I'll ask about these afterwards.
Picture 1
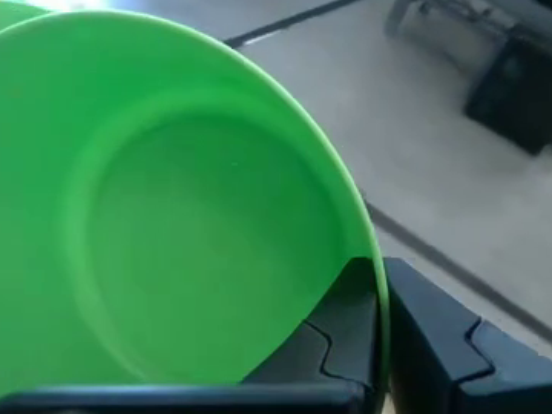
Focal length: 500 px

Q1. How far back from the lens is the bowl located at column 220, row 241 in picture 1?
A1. The bowl located at column 220, row 241 in picture 1 sits about 151 mm away.

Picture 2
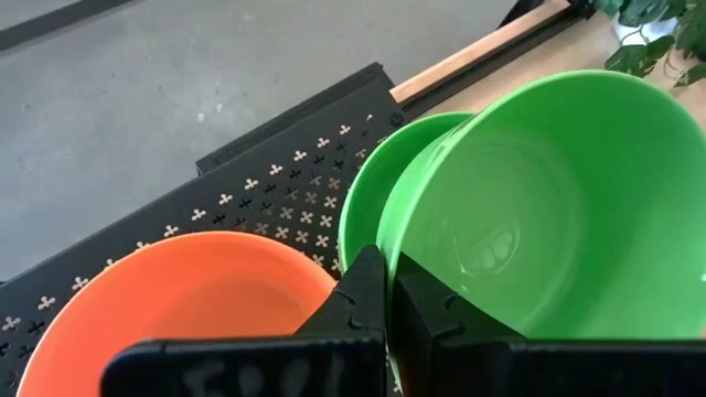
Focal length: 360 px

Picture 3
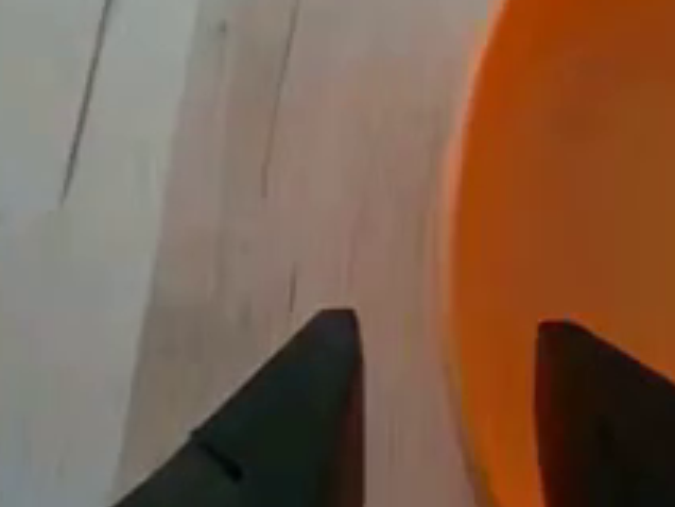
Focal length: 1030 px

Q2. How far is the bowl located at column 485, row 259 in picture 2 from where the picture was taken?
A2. Roughly 149 mm.

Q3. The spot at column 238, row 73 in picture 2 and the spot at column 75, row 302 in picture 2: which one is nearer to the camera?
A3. The closer one is the spot at column 75, row 302 in picture 2.

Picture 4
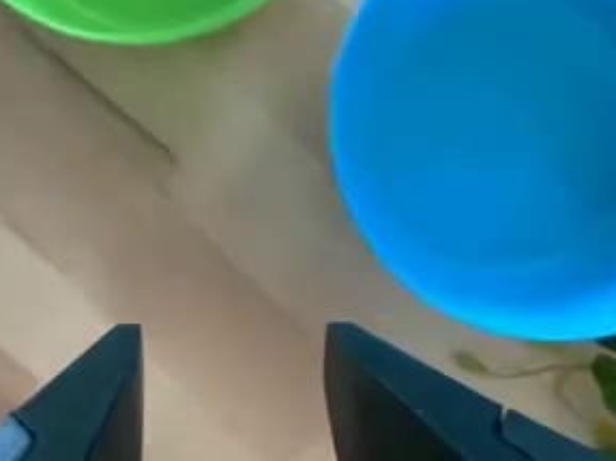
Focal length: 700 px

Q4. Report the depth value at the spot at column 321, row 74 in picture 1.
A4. It's about 2486 mm away.

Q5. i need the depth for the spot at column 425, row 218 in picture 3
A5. Roughly 140 mm.

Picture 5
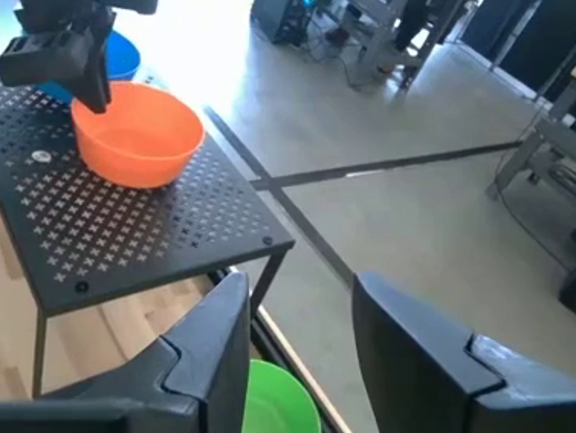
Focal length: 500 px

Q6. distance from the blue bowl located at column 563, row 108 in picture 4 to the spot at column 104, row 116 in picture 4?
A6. That's roughly 151 mm.

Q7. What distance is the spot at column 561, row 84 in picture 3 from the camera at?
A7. Approximately 130 mm.

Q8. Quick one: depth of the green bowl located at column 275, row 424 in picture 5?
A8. Approximately 488 mm.

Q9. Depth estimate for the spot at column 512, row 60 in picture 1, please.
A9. It's 2274 mm away.

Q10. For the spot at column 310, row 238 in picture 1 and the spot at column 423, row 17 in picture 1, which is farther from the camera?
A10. Probably the spot at column 423, row 17 in picture 1.

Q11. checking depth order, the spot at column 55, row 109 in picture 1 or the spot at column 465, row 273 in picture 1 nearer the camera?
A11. That's the spot at column 55, row 109 in picture 1.

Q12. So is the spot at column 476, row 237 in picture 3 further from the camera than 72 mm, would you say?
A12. yes

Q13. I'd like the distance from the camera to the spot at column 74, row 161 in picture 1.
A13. Its depth is about 149 mm.

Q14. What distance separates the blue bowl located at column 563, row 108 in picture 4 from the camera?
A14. It's roughly 243 mm from the lens.

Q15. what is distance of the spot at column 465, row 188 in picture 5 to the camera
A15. The camera is 2993 mm from the spot at column 465, row 188 in picture 5.

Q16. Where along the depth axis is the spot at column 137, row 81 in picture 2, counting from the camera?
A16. Close to 1205 mm.

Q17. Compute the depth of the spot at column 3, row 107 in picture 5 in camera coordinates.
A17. It's about 454 mm away.

